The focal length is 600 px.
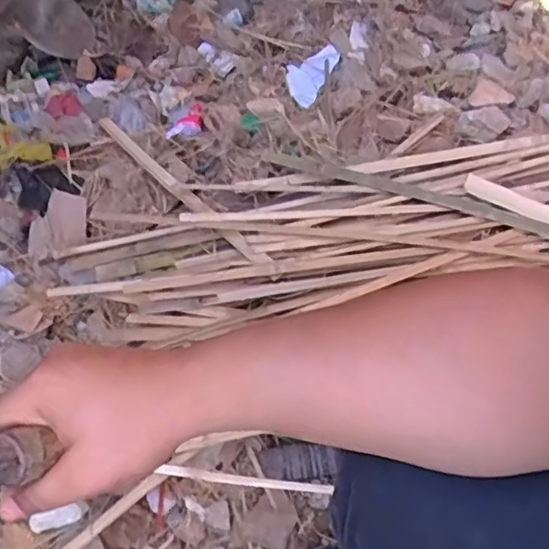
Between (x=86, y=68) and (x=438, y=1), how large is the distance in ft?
2.58

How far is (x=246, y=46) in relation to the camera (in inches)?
50.34

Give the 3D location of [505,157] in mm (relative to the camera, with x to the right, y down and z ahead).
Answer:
(382, -194, 987)

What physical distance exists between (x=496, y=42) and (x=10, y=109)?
0.98 metres

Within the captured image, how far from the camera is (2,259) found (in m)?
0.99

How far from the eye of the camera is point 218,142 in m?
1.08

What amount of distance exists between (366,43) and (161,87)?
17.26 inches

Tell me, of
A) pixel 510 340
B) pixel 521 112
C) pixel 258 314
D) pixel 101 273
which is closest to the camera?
pixel 510 340

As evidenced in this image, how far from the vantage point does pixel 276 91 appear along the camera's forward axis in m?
1.21

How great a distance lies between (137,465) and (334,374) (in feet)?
0.38

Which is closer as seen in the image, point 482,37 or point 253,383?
point 253,383

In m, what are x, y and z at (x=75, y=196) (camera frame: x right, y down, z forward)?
(-0.346, -0.136, 1.031)

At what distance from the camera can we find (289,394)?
331 mm

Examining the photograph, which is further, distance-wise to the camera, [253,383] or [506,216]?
[506,216]

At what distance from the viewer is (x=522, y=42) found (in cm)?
117.4

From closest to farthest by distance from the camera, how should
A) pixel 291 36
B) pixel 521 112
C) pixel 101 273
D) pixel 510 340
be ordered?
pixel 510 340, pixel 101 273, pixel 521 112, pixel 291 36

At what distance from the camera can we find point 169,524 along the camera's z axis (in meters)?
0.74

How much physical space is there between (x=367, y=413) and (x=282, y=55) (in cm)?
106.7

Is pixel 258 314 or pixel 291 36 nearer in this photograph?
pixel 258 314

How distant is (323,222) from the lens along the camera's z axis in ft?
2.98

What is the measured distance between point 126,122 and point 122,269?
0.35 meters

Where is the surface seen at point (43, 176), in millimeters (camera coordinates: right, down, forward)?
(-426, -181, 1087)

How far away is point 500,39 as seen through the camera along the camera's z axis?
3.751 feet
